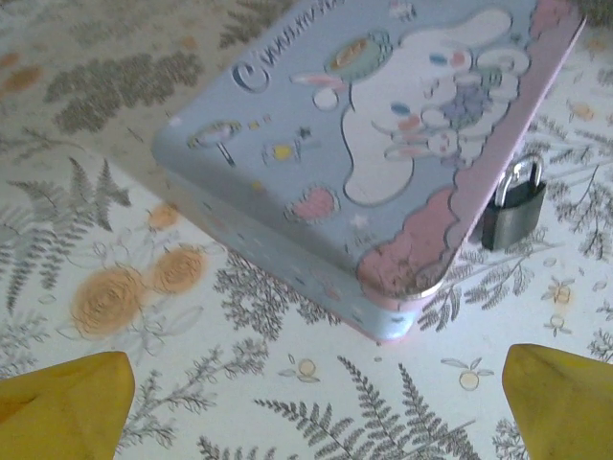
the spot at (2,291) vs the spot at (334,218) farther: the spot at (2,291)
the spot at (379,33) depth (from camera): 17.6 cm
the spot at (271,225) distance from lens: 13.0 cm
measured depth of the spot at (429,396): 16.5 cm
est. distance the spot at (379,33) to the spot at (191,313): 16.8 cm
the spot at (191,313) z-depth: 19.6 cm
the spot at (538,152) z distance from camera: 22.4 cm
